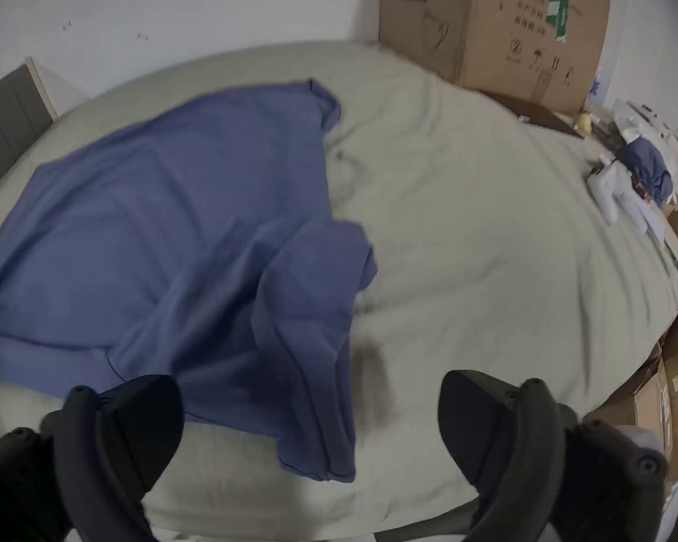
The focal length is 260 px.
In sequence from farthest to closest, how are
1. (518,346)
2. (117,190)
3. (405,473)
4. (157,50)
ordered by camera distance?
1. (157,50)
2. (117,190)
3. (518,346)
4. (405,473)

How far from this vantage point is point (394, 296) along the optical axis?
18.0 centimetres

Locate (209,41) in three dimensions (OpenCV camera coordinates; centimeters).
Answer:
(-45.8, -86.6, 65.5)

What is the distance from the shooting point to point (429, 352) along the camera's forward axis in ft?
0.523

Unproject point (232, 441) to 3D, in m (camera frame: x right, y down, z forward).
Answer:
(-0.058, 0.101, 0.125)

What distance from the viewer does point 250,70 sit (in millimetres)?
482

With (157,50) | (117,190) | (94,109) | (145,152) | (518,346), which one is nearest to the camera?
(518,346)

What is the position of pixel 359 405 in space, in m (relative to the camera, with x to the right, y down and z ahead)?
(0.014, 0.078, 0.142)

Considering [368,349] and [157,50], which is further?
[157,50]

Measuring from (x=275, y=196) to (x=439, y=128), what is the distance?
0.851 feet

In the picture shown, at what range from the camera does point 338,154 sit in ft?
0.873

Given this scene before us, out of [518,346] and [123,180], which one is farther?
[123,180]

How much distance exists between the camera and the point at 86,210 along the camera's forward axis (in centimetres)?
20.9

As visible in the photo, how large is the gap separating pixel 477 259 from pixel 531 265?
0.201 feet

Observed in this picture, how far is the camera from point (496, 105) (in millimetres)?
421

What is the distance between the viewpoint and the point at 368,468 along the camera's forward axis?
121 mm

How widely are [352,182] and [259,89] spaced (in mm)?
247

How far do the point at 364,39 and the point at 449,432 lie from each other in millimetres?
1209

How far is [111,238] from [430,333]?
281mm

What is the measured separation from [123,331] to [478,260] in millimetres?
278

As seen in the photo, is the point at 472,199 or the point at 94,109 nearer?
the point at 472,199

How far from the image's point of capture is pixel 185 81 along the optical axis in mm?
475

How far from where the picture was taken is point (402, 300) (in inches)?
7.05
